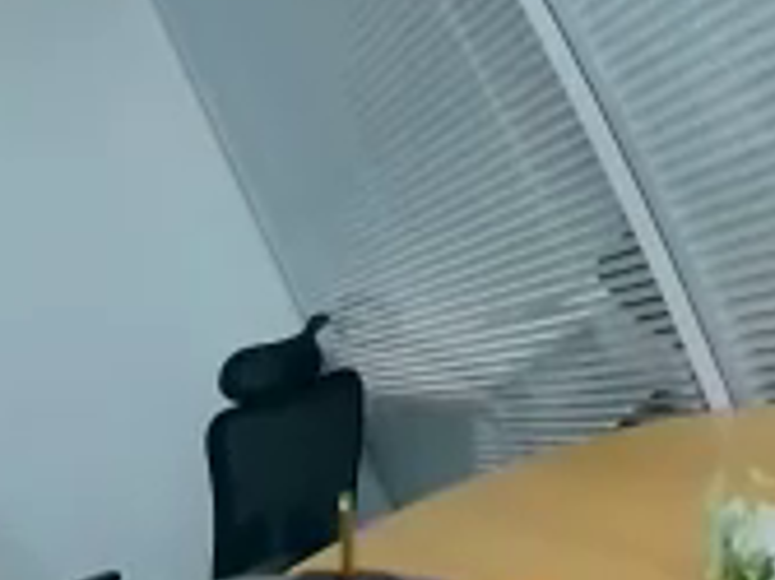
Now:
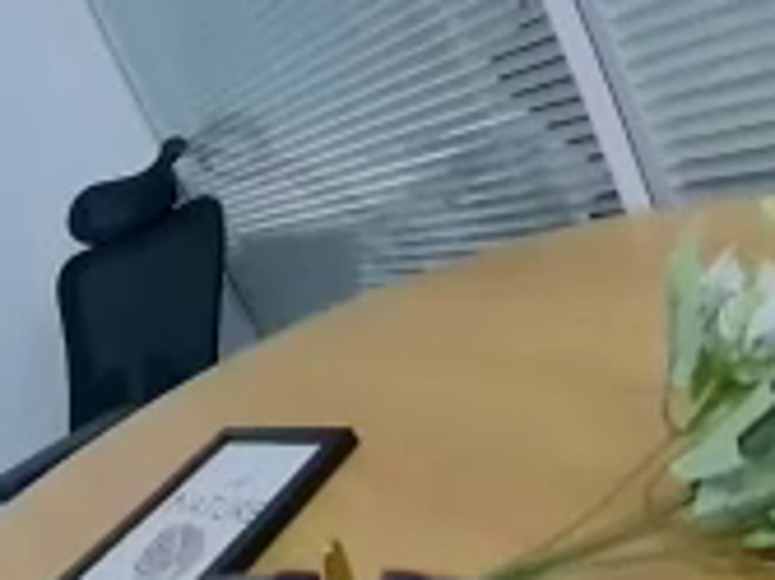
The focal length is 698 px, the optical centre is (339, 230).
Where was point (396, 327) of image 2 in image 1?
[520, 503]
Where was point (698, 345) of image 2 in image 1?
[721, 554]
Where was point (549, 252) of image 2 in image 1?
[645, 442]
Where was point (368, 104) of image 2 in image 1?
[492, 300]
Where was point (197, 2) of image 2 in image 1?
[341, 200]
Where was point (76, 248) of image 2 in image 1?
[225, 404]
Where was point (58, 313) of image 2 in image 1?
[206, 462]
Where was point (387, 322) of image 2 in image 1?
[512, 498]
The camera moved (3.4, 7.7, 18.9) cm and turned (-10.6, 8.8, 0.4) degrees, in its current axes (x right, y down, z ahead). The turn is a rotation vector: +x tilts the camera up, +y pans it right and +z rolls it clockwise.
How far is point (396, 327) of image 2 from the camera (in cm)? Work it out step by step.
Match in image 1: (520, 503)
Lens distortion: too large to triangulate
Depth by eye ≈ 66.8 cm
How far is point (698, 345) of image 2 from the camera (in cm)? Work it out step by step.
Match in image 1: (721, 554)
Lens distortion: too large to triangulate
Depth by eye ≈ 25.5 cm
